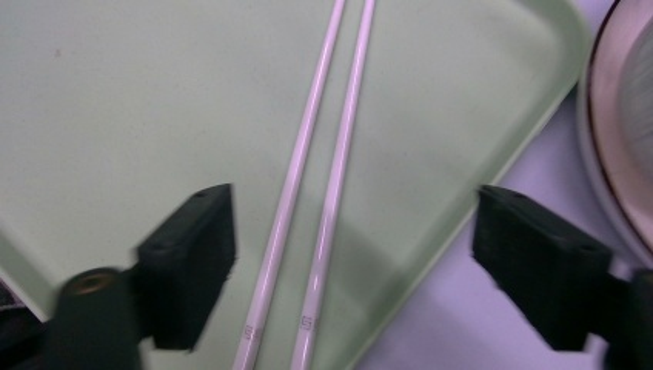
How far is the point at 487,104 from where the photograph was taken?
159mm

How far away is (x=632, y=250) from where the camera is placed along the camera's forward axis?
0.140m

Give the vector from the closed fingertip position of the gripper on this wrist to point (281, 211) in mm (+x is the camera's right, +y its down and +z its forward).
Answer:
(-29, 4, 39)

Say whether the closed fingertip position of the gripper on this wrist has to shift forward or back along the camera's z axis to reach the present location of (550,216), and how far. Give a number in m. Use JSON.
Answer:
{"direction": "back", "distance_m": 0.033}

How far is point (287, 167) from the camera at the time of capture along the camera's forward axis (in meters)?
0.156

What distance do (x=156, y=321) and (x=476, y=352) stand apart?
0.423ft

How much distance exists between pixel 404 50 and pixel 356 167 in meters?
0.064

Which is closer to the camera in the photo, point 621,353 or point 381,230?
point 621,353

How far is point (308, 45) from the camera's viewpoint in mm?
166

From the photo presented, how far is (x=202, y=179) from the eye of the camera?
156 millimetres

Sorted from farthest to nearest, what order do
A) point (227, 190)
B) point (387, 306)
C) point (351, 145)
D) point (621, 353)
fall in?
point (351, 145), point (387, 306), point (227, 190), point (621, 353)

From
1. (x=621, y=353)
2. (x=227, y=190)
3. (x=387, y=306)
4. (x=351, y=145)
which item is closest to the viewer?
(x=621, y=353)

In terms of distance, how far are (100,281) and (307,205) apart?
96 mm

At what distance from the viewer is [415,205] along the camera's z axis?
0.495ft

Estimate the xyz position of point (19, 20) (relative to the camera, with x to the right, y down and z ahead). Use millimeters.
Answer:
(-157, -85, 172)

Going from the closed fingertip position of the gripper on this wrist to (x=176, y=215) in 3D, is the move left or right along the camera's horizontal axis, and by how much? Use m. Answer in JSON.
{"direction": "left", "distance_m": 0.044}

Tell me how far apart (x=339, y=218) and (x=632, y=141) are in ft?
0.370

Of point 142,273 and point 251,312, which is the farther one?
point 251,312

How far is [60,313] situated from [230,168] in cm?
10.5

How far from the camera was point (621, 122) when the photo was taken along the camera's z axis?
12.4cm

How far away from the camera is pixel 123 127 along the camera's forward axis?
0.161 m

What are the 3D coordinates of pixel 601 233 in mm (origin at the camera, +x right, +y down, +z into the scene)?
(120, 21, 144)

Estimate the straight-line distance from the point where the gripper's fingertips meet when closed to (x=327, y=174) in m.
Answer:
0.045

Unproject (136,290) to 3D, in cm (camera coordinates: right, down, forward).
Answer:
(-3.7, 2.0, 6.5)

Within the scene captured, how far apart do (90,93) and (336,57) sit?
123 mm

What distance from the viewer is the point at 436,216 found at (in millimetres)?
149

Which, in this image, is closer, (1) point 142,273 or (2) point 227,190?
(1) point 142,273
